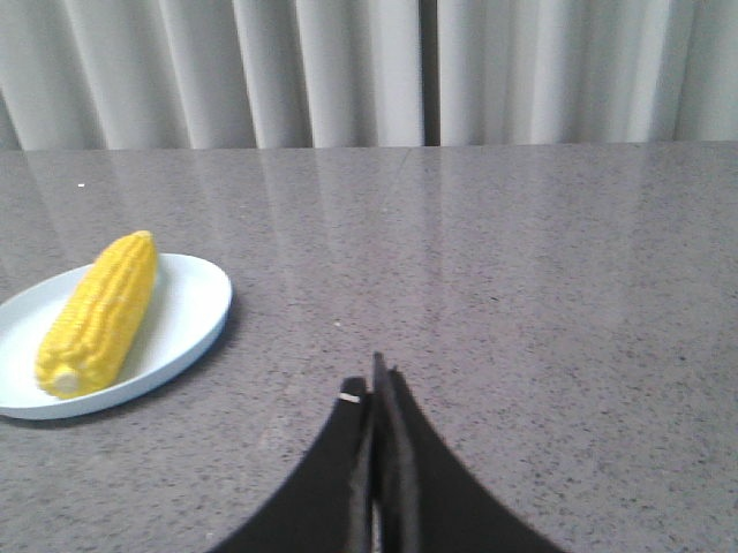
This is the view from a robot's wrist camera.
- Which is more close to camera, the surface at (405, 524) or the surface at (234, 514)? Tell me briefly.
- Looks like the surface at (405, 524).
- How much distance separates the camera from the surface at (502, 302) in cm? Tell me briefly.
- The camera is 41.9 cm from the surface at (502, 302).
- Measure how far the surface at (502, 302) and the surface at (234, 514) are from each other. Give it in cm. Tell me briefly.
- Straight line: 23.5 cm.
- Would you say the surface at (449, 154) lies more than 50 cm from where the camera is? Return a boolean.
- True
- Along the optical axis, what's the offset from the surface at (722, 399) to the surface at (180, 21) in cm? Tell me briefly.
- The surface at (180, 21) is farther by 43.2 cm.
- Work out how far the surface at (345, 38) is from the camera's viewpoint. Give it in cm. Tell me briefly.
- It's roughly 73.6 cm from the lens.
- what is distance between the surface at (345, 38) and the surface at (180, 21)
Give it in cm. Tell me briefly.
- The distance is about 21.8 cm.
